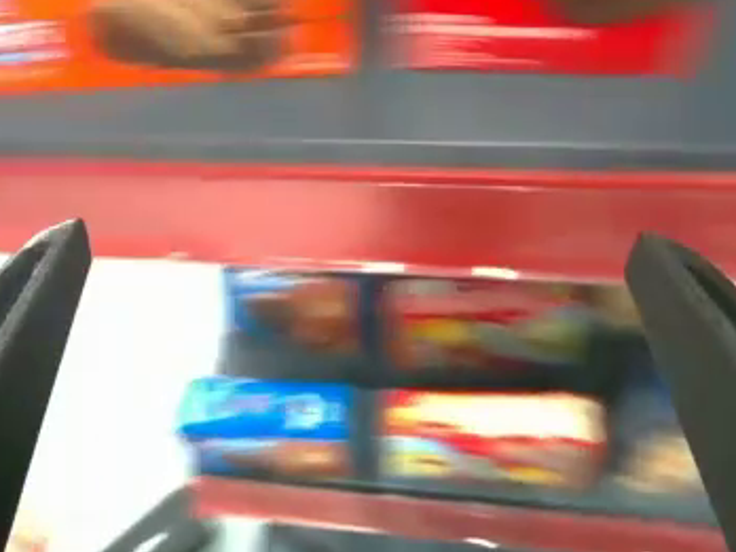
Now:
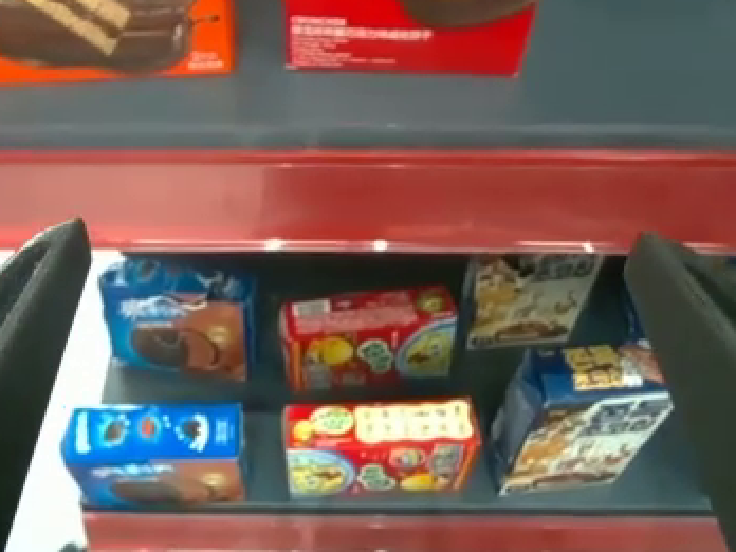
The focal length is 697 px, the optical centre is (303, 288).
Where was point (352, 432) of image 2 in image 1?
[459, 422]
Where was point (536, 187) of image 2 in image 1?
[692, 212]
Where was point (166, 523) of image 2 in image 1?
[271, 492]
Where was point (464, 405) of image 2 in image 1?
[584, 402]
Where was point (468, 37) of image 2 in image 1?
[623, 34]
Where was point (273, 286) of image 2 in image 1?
hidden
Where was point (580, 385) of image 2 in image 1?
hidden
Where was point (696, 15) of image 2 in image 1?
out of view
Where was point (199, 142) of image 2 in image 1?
[312, 153]
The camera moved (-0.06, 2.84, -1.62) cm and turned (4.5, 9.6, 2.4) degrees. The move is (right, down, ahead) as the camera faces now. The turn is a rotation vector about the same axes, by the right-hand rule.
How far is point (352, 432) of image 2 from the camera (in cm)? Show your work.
Same point in image 1: (459, 422)
Lens distortion: small
Without the rotation = (459, 422) rotated by (-4.5, -9.6, -2.4) degrees = (348, 472)
Disparity in y = 472 - 432 = 40 px
Pixels from centre = 472 - 288 = 184 px
Depth = (focal length * move down - pixels from centre * move ahead) / disparity = (697 * 2.84 - 184 * (-1.62)) / 40 = (1979.48 - (-298.08)) / 40 = 2277.56 / 40 = 56.9 cm
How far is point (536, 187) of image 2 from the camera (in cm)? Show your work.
Same point in image 1: (692, 212)
Lens distortion: small
Without the rotation = (692, 212) rotated by (-4.5, -9.6, -2.4) degrees = (547, 258)
Disparity in y = 258 - 187 = 71 px
Pixels from centre = 258 - 288 = -30 px
Depth = (focal length * move down - pixels from centre * move ahead) / disparity = (697 * 2.84 - (-30) * (-1.62)) / 71 = (1979.48 - 48.6) / 71 = 1930.88 / 71 = 27.2 cm
